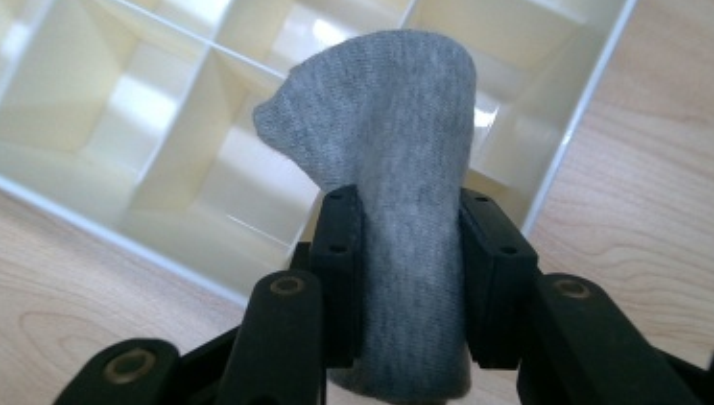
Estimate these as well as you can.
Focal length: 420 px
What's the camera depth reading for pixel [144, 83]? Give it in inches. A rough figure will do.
approx. 8 in
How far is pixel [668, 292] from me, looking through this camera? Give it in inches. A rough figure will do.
approx. 7 in
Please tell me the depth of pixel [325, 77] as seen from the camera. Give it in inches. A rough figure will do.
approx. 4 in
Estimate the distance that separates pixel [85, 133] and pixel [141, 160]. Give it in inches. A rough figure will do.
approx. 1 in
